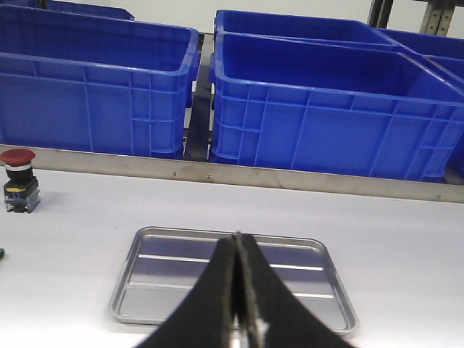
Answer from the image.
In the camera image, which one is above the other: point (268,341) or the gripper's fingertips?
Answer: the gripper's fingertips
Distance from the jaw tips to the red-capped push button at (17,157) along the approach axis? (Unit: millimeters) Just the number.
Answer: 313
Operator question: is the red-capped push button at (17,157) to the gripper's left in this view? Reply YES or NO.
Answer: YES
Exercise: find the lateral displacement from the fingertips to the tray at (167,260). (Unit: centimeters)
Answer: left by 7.6
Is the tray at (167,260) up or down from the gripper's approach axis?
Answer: down
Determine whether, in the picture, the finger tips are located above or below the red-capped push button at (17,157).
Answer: below
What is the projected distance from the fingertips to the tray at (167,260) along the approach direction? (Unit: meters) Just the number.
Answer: 0.243
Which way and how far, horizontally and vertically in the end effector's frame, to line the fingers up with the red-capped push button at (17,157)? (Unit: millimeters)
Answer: left by 263, then down by 73
